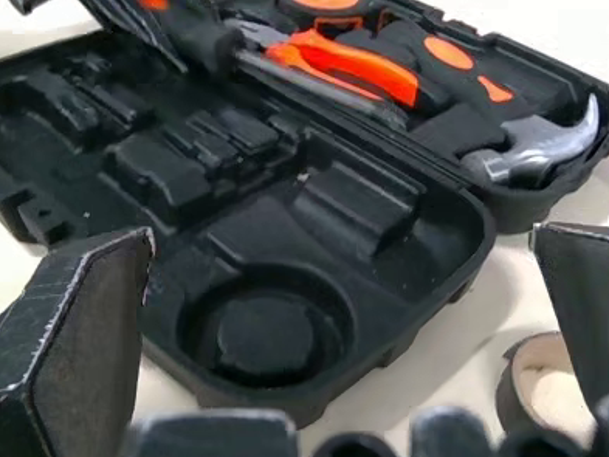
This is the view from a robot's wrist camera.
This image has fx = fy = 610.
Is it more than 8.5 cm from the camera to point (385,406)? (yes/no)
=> Yes.
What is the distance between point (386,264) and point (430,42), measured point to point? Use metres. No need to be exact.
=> It's about 0.17 m.
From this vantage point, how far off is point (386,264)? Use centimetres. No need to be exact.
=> 23 cm or so.
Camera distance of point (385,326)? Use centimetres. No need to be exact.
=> 20 cm from the camera.
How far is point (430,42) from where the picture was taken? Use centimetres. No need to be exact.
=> Maybe 34 cm.
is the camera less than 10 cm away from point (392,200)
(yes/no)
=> No.
